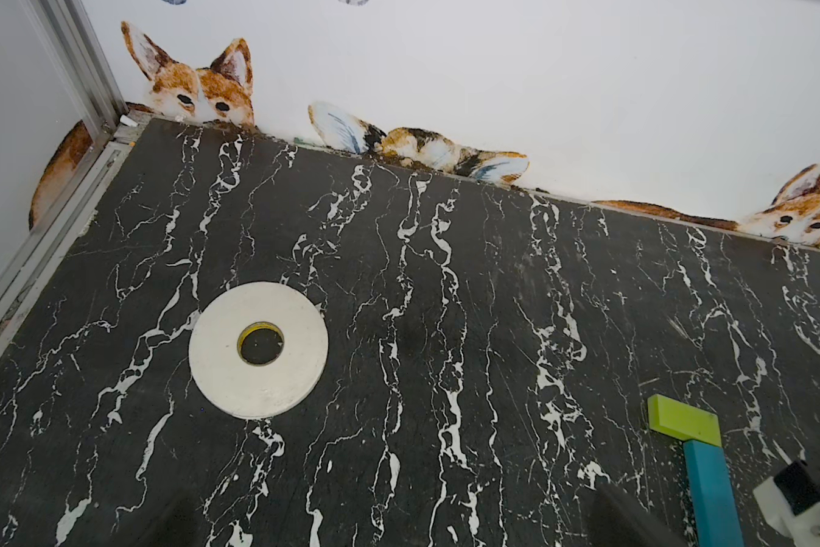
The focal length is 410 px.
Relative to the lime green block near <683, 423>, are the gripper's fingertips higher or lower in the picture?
lower

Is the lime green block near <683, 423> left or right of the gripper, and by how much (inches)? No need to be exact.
11 inches right

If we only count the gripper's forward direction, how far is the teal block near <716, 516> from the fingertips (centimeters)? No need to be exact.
16 centimeters

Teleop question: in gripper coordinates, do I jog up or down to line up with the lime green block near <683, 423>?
down

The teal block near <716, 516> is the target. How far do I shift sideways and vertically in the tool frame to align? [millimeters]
271 millimeters right, then 234 millimeters down

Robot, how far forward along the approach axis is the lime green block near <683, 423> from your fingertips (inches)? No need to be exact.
9 inches

